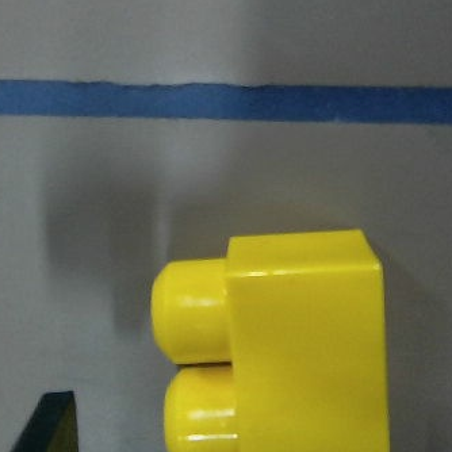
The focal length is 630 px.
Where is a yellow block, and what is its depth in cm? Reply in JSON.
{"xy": [287, 309], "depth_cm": 15.0}
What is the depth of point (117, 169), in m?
0.17
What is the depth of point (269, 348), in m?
0.15
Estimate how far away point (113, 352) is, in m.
0.18
